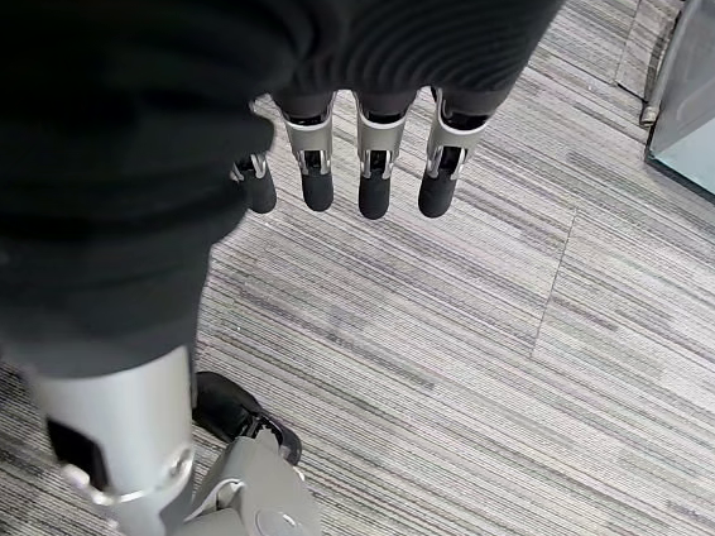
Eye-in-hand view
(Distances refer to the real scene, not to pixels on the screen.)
* **dist the point at x=598, y=389 to the point at x=517, y=12:** 691 mm
* **sensor-to-point at x=470, y=254 distance:** 661 mm
* **range to the point at x=598, y=389:** 621 mm
* **the point at x=461, y=268 depth value:** 651 mm
* **closest between the point at x=517, y=12 and the point at x=500, y=245:** the point at x=517, y=12
* **the point at x=509, y=27 depth (from camera):** 74 mm
* **camera-to-point at x=540, y=532 distance:** 541 mm
